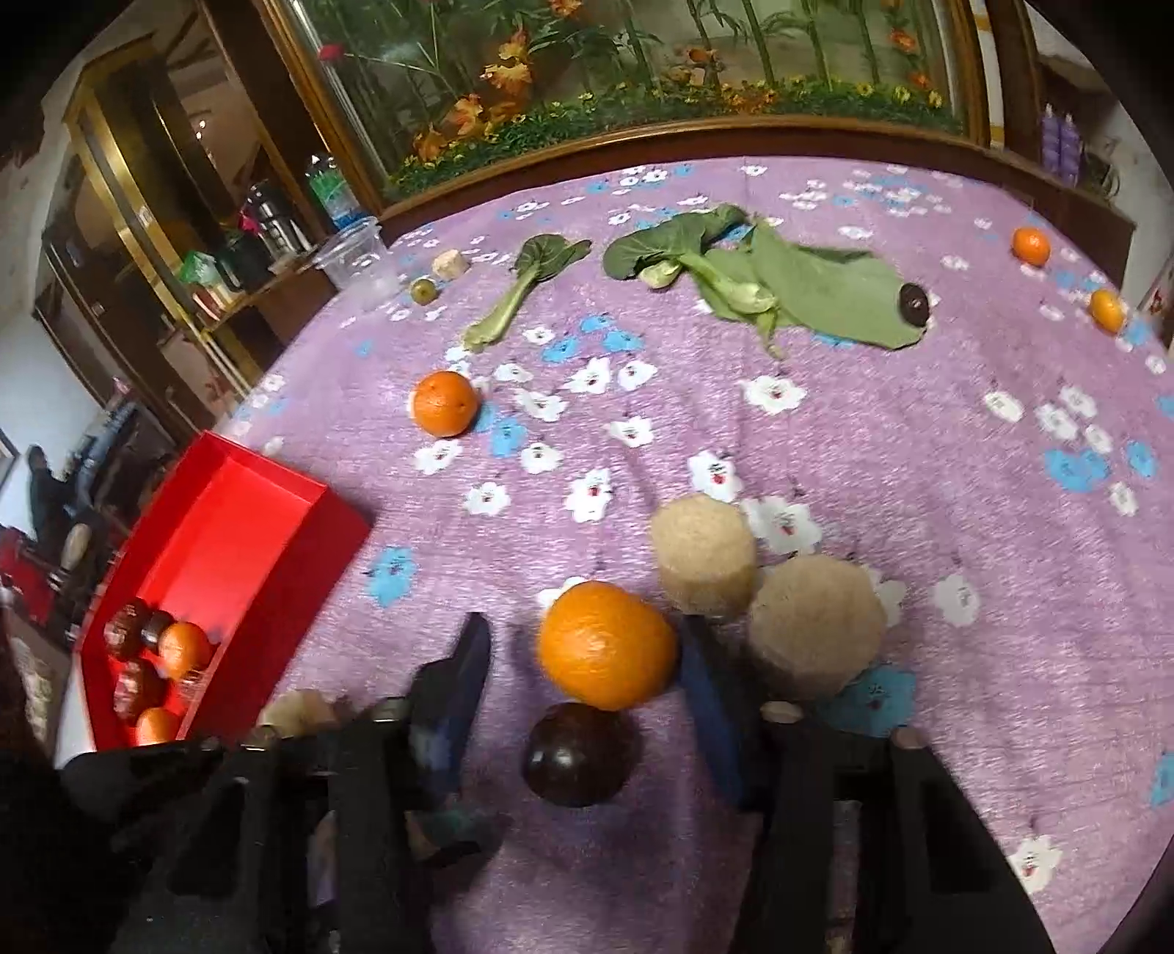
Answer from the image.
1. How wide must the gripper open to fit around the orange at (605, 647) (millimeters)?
34 millimeters.
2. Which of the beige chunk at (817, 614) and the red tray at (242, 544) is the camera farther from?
The red tray.
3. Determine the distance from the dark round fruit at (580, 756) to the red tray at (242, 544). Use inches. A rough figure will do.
10 inches.
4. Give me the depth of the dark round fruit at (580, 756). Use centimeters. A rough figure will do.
10 centimeters.
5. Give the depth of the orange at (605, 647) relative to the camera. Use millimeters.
100 millimeters.
